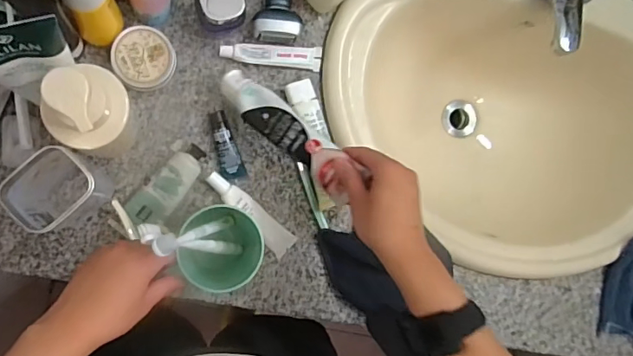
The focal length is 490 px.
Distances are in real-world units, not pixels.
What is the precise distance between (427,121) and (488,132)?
93 millimetres

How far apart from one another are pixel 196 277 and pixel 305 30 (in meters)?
0.33

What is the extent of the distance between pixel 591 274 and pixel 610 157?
0.545 feet

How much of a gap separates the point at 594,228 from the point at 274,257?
0.44 meters

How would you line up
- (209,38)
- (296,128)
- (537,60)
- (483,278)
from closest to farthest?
(296,128) → (209,38) → (483,278) → (537,60)

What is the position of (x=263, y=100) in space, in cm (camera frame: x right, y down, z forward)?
(-6.1, -8.6, 54.1)

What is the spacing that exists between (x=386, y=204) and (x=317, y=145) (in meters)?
0.10

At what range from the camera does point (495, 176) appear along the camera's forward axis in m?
0.79

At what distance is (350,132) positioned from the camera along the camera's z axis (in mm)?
609

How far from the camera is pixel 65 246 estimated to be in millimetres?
525

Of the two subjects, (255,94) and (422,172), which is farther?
(422,172)

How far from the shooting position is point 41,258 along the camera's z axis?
51.7cm

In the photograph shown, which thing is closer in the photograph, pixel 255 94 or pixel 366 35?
pixel 255 94

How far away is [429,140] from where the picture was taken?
815 millimetres

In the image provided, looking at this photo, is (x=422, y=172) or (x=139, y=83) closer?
(x=139, y=83)

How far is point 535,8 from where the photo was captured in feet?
2.28

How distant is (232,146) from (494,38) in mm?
417

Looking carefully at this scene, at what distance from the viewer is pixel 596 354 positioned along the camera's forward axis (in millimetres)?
694

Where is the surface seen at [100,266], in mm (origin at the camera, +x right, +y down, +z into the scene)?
(-189, 77, 406)

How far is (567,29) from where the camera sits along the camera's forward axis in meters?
0.64

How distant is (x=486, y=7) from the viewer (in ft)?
2.28

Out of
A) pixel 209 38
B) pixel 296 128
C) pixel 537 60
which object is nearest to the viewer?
pixel 296 128

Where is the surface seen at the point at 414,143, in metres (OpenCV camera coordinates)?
(0.152, -0.055, 0.814)
